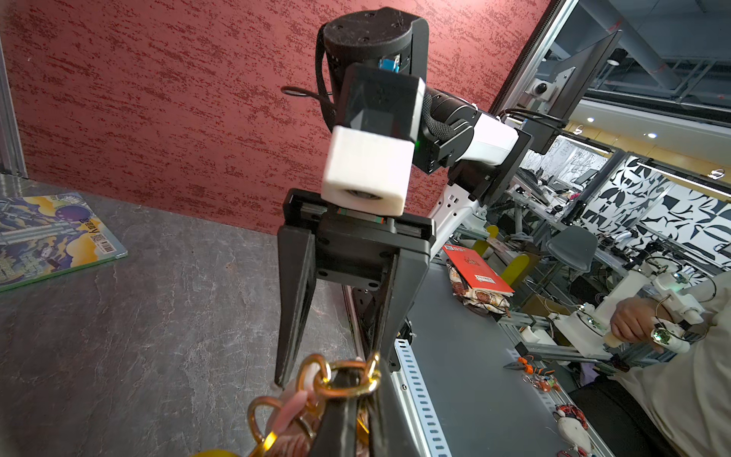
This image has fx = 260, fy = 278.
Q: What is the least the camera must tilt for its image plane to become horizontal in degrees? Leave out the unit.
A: 63
